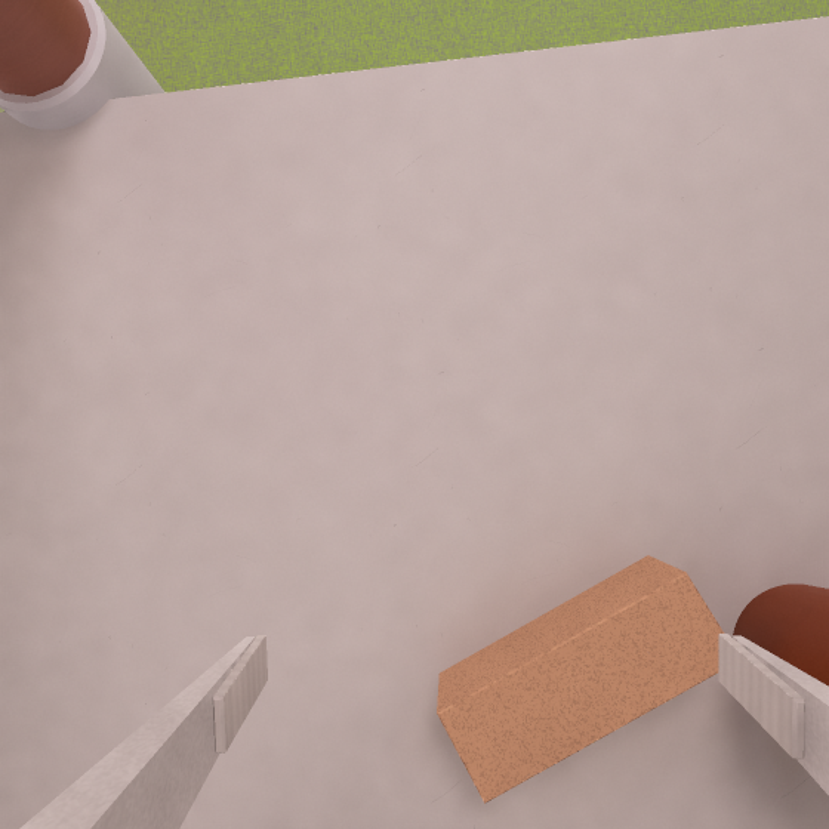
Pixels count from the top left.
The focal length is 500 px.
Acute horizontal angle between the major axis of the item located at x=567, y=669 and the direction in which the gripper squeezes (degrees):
29
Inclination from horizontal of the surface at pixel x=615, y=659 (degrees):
0
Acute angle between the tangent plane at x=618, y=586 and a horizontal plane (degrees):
90
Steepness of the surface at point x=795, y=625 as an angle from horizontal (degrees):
87
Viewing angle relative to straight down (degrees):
7
